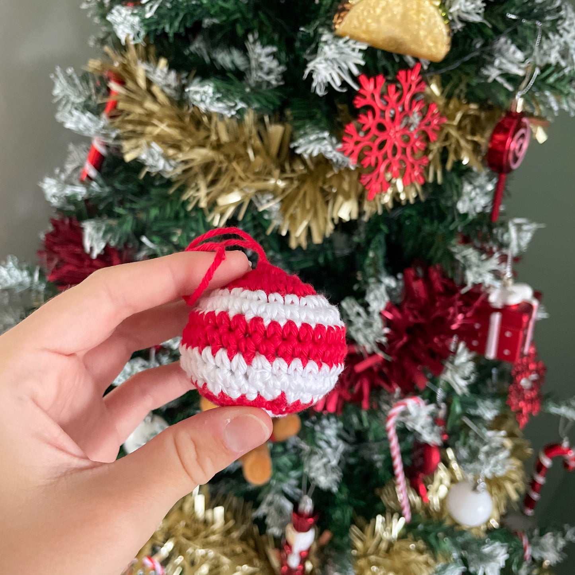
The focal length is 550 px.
Q1. Does the gold tinsel garland @ (264, 156) have a width larger than 5.5 cm?
A1. Yes.

Q2. Along whichever side is longest, how long is the red and white candy cane ornament @ (398, 451)?
A2. Approximately 9.9 cm.

Q3. Quick one: is the wooden ornament @ (262, 453) under 13 cm wide?
A3. Yes.

Q4. Of the red snowflake ornament @ (392, 131) and the red and white candy cane ornament @ (398, 451), which is a longer way from the camera?
A4. The red and white candy cane ornament.

Q5. How far is the wooden ornament @ (262, 453) from me, looking through this camera?
A5. Approximately 46.3 cm.

Q6. Could you tell me how long the red snowflake ornament @ (392, 131) is in the real world?
A6. Approximately 9.2 cm.

